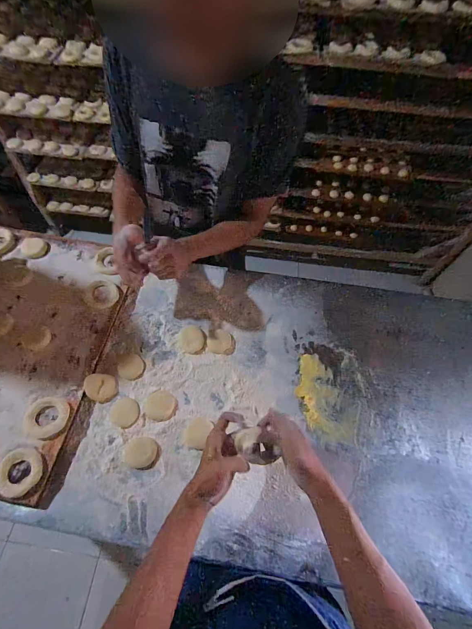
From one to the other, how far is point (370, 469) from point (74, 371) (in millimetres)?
606

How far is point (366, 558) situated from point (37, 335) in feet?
2.31

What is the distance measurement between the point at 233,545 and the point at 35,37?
2103mm

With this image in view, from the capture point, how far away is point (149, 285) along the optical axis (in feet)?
2.42

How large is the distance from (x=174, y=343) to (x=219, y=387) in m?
0.14

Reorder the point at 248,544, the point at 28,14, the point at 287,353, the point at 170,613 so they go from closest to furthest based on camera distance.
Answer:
the point at 170,613, the point at 248,544, the point at 287,353, the point at 28,14

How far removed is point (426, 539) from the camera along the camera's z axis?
0.49 m

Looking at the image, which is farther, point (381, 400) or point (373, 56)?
point (373, 56)

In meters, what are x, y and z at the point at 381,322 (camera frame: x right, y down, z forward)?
(0.349, 0.024, 0.745)

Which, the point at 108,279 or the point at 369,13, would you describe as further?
the point at 369,13

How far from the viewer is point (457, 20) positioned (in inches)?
42.95

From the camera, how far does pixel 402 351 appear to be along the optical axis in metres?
0.69

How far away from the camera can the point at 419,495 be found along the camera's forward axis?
52.2 centimetres

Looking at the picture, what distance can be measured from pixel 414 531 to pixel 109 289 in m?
0.77

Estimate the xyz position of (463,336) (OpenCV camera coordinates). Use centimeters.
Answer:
(52.5, 5.6, 72.2)

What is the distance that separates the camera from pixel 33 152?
1540 millimetres

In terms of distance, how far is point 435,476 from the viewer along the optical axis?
543 millimetres

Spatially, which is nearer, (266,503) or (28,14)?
(266,503)

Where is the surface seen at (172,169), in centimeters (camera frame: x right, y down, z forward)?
(-14.6, -32.2, 68.9)

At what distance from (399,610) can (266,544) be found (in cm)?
20.3

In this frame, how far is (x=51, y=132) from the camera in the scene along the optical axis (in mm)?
1503

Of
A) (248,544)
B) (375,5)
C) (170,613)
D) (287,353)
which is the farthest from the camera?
(375,5)

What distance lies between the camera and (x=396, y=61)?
1.19 metres
